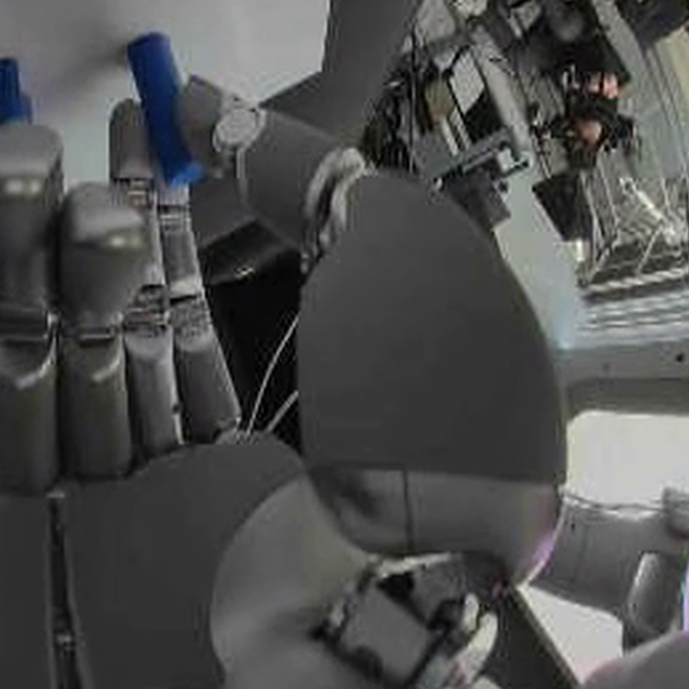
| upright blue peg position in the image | <160, 99> |
